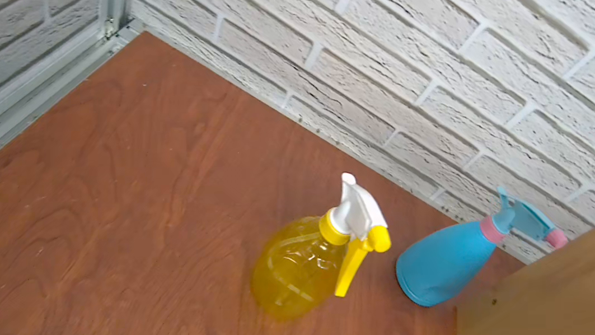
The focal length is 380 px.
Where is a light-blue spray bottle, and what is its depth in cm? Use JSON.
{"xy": [443, 264], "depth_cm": 47.9}
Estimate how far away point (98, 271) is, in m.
0.364
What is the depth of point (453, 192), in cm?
68.5
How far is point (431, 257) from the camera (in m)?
0.490
